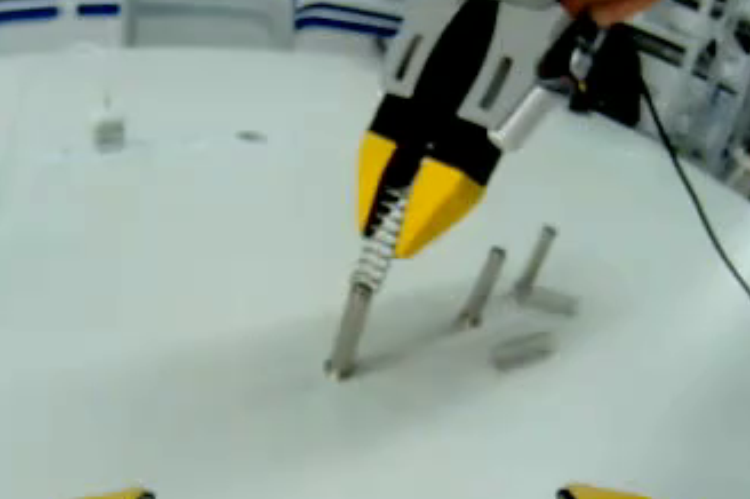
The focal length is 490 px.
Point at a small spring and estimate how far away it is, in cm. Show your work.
Position in the image: (378, 248)
Edges: (366, 284), (397, 191)
Size in the image = √((397 − 366)² + (284 − 191)²) = 98 px
Real size ≈ 4.6 cm
Distance from the camera = focal length × real size ÷ size in the image = 490 × 4.6 ÷ 98 = 23.0 cm
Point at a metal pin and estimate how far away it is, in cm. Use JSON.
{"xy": [469, 317], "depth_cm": 32.2}
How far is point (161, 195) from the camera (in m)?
0.381
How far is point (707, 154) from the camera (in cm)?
252.8
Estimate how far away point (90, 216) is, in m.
0.334
